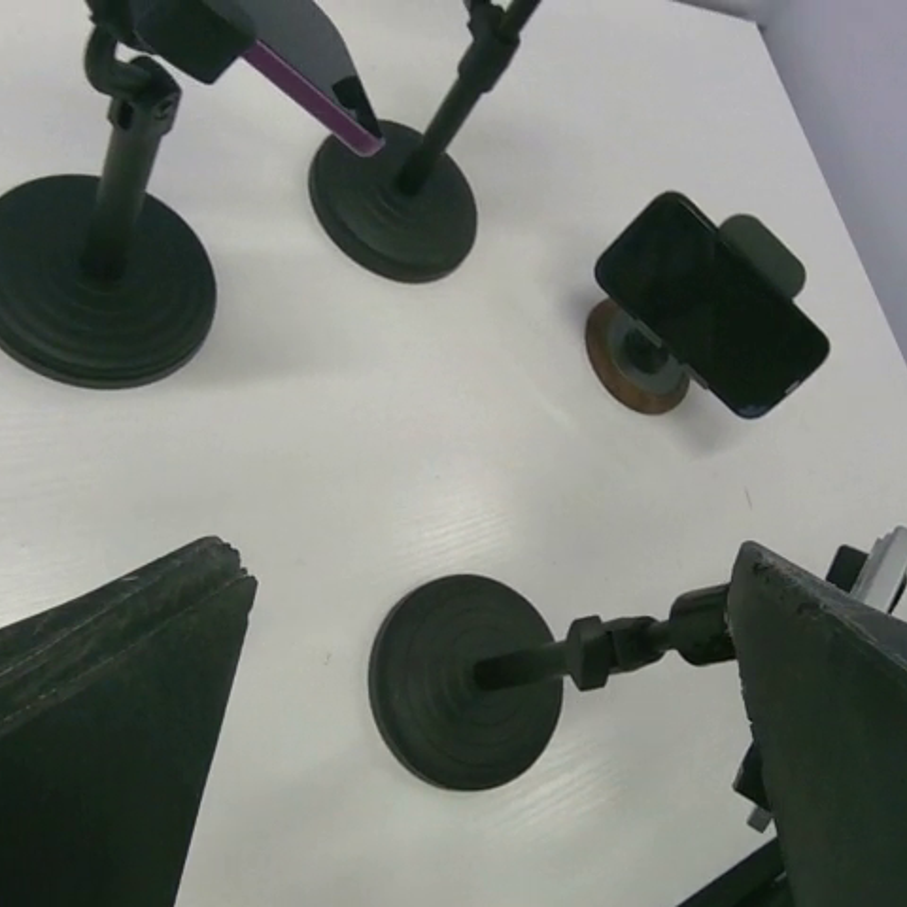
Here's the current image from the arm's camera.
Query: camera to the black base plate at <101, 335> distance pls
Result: roughly 15.2 in
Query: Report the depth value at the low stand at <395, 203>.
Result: roughly 19.8 in
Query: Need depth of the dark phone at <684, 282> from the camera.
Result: roughly 20.1 in
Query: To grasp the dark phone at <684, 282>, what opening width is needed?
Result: roughly 3.0 in
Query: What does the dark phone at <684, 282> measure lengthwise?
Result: roughly 5.9 in
